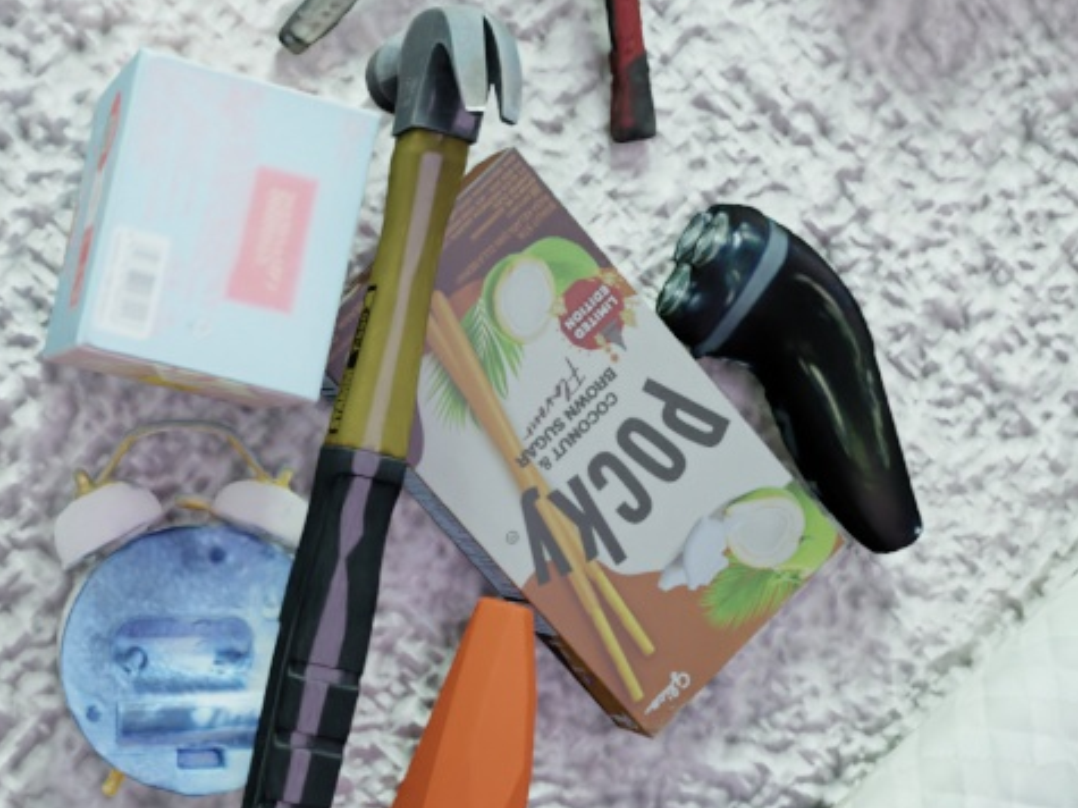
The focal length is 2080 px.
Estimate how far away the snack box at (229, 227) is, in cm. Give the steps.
Edges: (248, 76), (179, 387)
Actual size ≈ 10.2 cm
Size in the image = √((248 - 179)² + (387 - 76)²) = 319 px
Depth = focal length × actual size / size in the image = 2080 × 10.2 / 319 = 66.5 cm
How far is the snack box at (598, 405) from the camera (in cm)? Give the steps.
Edges: (456, 196), (799, 592)
Actual size ≈ 18.4 cm
Size in the image = √((799 - 456)² + (592 - 196)²) = 524 px
Depth = focal length × actual size / size in the image = 2080 × 18.4 / 524 = 73.0 cm
